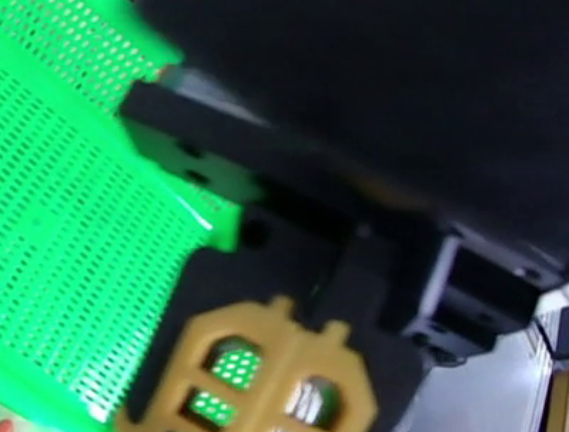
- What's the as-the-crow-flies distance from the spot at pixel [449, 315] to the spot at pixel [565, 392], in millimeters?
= 1570
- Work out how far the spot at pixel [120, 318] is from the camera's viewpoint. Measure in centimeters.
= 43.5
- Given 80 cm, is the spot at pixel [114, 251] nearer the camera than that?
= yes
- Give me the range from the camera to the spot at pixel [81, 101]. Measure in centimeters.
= 46.2
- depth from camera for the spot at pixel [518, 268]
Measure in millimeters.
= 118
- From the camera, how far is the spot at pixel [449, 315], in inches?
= 5.7
